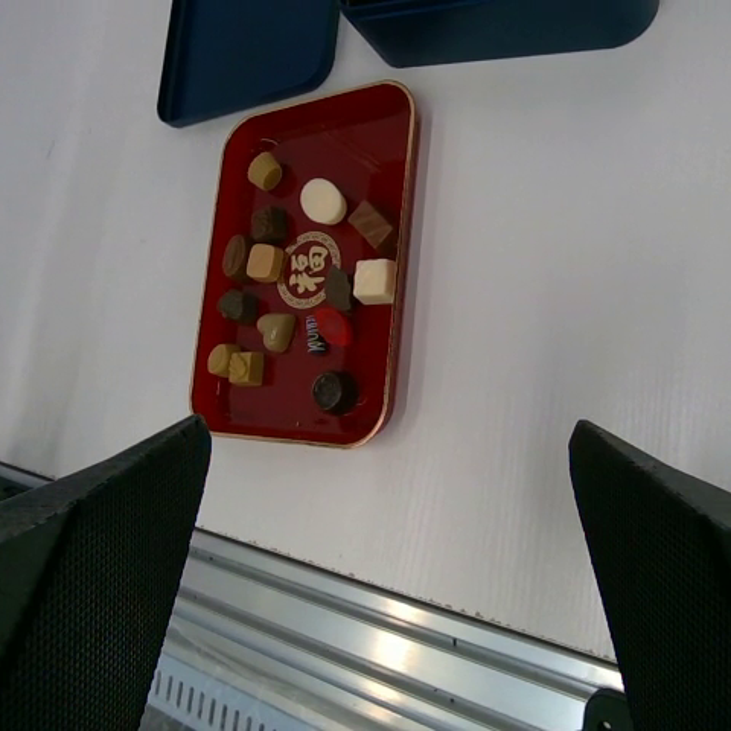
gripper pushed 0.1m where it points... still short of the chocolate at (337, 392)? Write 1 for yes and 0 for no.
1
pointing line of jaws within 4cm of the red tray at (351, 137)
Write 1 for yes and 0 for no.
0
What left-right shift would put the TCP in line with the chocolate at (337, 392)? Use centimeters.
Left 3.6cm.
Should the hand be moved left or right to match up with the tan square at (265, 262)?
Left.
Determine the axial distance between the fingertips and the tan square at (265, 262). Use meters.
0.244m.
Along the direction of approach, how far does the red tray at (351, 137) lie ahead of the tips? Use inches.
12.1in.
